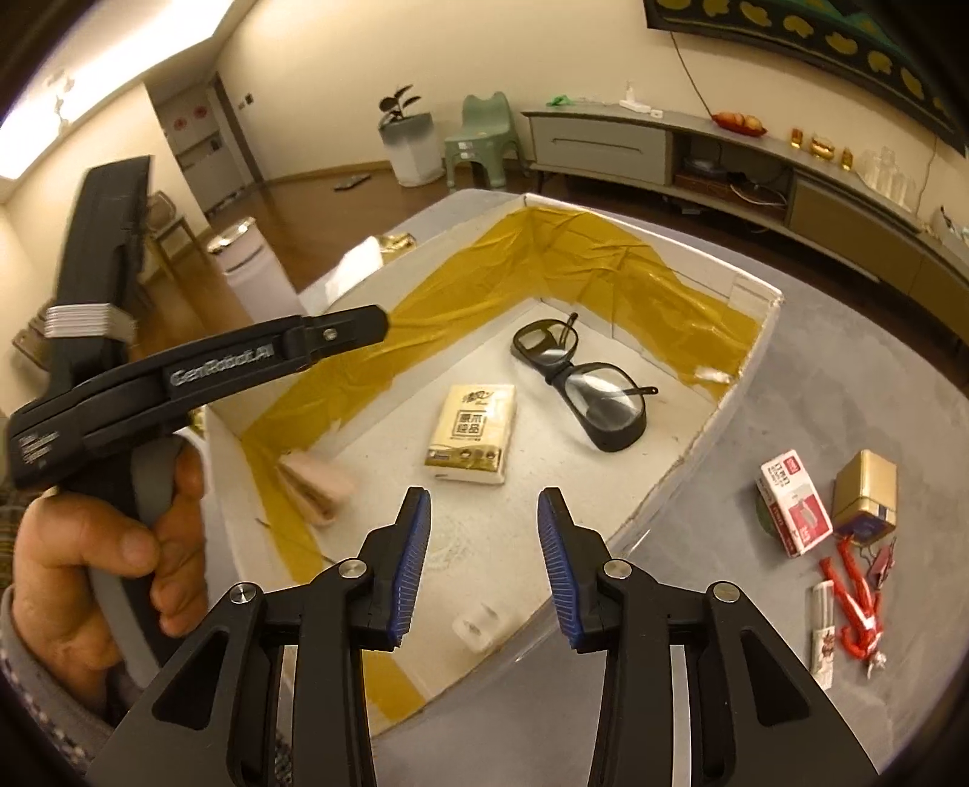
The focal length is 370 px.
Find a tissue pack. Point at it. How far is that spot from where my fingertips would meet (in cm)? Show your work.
Where the fingertips would meet: pixel (483, 503), depth ≈ 12.9 cm
Tissue pack: pixel (473, 436), depth ≈ 25.7 cm
Ahead = object depth - fingertip depth = 25.7 - 12.9 = 12.8 cm
Right of the fingertips ≈ -0.6 cm
Down from the fingertips ≈ -1.2 cm
Total distance = √(ahead² + right² + down²) = √(12.8² + (-0.6)² + (-1.2)²) = 12.9 cm
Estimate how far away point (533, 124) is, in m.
1.268
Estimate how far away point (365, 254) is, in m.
0.404
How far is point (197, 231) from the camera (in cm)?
294.6
